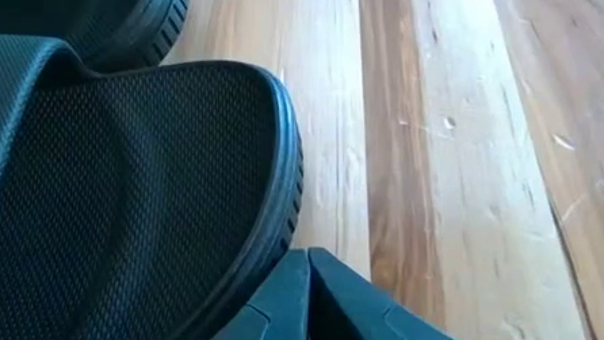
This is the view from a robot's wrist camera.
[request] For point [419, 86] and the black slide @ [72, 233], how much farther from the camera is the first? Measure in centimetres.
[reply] About 4.2 cm.
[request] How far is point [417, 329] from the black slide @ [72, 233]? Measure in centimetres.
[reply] About 8.0 cm.
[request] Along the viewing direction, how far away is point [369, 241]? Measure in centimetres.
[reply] About 11.6 cm.
